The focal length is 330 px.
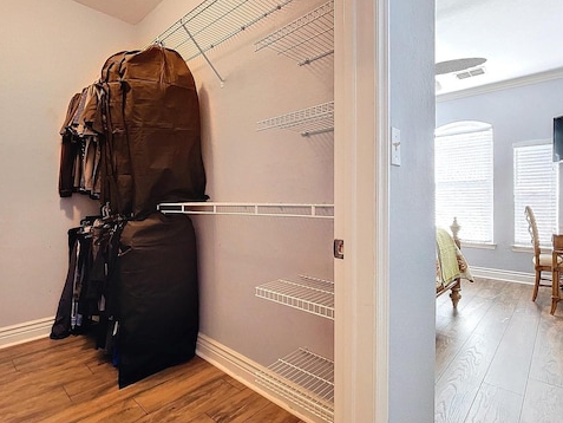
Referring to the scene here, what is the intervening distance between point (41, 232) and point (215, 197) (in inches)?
50.8

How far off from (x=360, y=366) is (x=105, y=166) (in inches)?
64.9

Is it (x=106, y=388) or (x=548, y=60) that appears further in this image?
(x=548, y=60)

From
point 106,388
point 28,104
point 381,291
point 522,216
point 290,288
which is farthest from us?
point 522,216

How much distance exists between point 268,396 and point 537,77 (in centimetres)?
434

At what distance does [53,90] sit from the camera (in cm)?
220

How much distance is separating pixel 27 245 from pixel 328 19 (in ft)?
7.44

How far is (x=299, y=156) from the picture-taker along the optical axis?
1457 mm

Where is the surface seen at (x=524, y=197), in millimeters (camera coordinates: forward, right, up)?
(3941, 2875, 166)

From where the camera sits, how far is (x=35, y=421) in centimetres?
142

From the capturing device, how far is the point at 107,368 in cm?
183

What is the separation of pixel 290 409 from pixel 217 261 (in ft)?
2.68

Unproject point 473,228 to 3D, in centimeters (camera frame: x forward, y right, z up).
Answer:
(435, 251, -22)

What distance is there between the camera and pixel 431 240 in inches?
46.9

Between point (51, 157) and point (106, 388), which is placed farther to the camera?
point (51, 157)

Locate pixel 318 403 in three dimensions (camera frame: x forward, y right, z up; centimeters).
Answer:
(126, 14, -72)

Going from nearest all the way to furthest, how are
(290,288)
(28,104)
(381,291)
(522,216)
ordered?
(381,291) < (290,288) < (28,104) < (522,216)

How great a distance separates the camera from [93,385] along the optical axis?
5.47 feet

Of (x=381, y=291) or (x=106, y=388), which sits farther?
(x=106, y=388)

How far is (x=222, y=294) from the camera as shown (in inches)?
73.5

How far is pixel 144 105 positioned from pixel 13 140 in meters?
1.07

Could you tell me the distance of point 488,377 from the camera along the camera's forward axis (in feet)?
6.04

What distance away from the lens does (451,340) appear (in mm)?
2301
